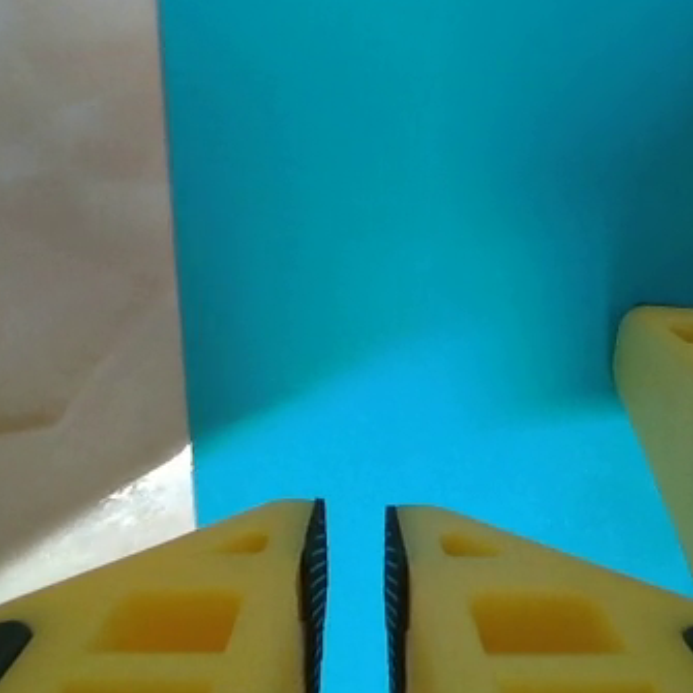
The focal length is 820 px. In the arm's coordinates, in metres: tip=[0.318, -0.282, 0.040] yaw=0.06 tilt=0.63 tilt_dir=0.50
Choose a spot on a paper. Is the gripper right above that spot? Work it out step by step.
Paper: pixel (454, 42)
Going straight down, the gripper lands at: (266, 464)
Error right in the image ≈ 0.028 m
Error up in the image ≈ 0.057 m
Image right, in the arm's axes = (cos(yaw), sin(yaw)) = (cos(0.06), sin(0.06)) = (0.998, 0.060)
Image up, in the arm's axes = (-sin(yaw), cos(yaw)) = (-0.060, 0.998)
Move = error right × image right + error up × image up = 0.028 × (0.998, 0.060) + 0.057 × (-0.060, 0.998) = (0.025, 0.059) m
Target = tip + move = (0.318, -0.282) + (0.025, 0.059) = (0.343, -0.223) m
Length of the move = √(0.025² + 0.059²) = 0.064 m
Lined up (within 0.02 m)? 0.064 ≥ 0.02, so no
